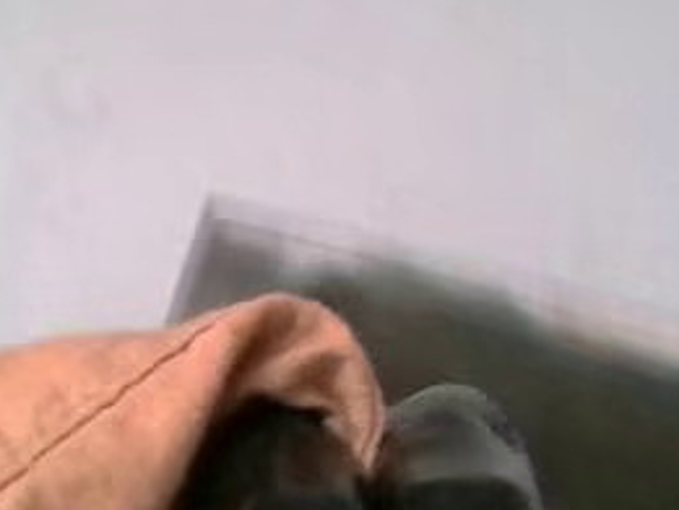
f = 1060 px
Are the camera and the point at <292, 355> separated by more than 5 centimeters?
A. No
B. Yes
B
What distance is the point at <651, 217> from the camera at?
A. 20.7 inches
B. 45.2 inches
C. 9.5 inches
A
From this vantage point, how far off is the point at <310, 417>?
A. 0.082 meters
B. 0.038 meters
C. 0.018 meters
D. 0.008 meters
A
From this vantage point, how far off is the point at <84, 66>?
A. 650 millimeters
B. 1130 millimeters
A
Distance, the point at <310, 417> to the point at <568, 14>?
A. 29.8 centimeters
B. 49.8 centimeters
B
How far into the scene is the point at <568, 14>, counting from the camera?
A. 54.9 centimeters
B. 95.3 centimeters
A
